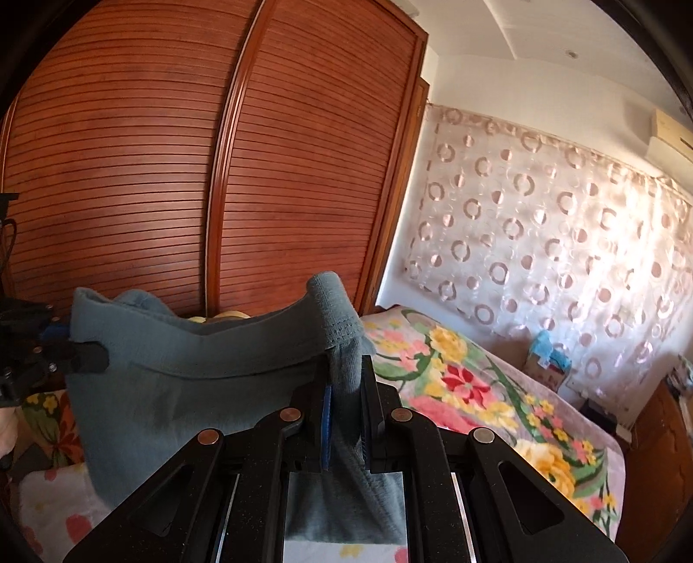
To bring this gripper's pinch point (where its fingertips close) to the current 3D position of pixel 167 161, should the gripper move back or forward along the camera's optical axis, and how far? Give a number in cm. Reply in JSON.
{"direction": "forward", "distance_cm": 32.8}

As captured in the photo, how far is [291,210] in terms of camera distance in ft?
2.53

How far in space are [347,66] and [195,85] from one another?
474mm

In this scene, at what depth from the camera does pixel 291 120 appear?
2.053 feet

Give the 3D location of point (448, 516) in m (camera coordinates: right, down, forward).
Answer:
(0.021, 0.046, 0.041)

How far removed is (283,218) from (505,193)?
1.35m

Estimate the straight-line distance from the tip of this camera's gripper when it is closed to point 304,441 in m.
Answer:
0.06

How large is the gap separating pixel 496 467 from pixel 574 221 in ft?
5.58

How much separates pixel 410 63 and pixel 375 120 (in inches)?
13.38

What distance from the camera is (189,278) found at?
0.62 metres

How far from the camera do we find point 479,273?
1.59m

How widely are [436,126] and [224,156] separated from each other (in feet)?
5.31

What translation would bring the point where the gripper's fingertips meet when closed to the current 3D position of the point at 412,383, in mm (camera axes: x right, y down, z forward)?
(198, 225, 661)

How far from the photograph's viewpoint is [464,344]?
1.08m

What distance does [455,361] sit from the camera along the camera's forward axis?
0.95 metres

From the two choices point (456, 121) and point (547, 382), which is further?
point (456, 121)

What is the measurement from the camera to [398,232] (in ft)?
6.49

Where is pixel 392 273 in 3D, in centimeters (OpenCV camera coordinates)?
(35.2, -17.4, 206.2)

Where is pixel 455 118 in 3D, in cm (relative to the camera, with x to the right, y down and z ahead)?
(73.7, -120.1, 147.1)

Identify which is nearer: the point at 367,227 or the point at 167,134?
the point at 167,134

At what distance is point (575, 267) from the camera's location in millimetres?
1159

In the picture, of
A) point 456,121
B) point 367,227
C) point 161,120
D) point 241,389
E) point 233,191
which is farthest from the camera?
point 456,121

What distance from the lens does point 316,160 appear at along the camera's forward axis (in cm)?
75.1

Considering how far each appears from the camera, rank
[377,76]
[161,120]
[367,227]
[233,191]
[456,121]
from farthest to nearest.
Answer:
1. [456,121]
2. [367,227]
3. [377,76]
4. [233,191]
5. [161,120]

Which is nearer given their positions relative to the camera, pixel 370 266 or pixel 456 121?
pixel 370 266

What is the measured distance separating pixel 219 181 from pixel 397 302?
5.482 ft

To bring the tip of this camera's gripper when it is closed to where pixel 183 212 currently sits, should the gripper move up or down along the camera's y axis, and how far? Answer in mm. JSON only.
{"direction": "up", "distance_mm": 231}
